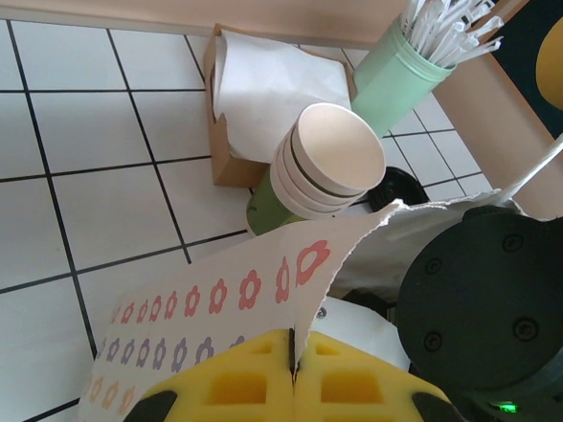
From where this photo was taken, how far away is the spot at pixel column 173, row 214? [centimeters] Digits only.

39

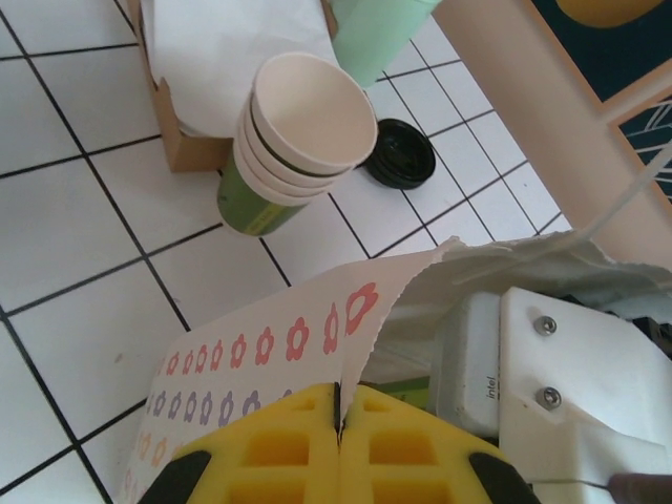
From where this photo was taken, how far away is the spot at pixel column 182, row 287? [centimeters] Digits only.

34

